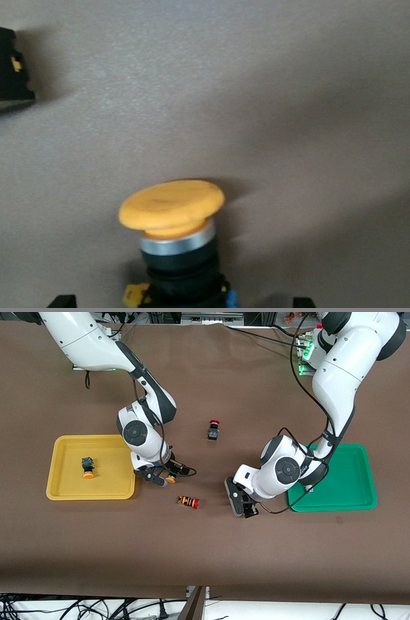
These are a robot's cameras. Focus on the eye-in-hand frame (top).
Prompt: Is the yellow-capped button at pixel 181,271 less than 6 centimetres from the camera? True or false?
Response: False.

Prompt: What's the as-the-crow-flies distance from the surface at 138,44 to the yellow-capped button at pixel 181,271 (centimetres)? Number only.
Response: 8.8

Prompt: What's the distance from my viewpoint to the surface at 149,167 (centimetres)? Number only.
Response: 15.5

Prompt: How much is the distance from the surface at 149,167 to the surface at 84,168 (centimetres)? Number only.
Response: 3.0

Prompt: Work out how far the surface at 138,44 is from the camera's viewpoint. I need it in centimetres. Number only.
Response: 14.7

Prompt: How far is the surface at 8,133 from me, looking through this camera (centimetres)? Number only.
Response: 16.5

